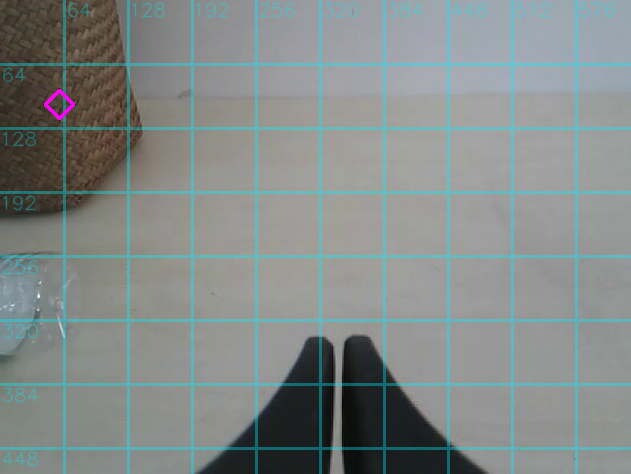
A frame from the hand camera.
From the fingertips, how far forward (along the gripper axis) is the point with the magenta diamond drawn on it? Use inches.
Roughly 13.6 inches.
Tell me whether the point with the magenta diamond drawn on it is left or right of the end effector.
Left.
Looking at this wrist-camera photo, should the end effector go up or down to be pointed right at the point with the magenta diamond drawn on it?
Up.
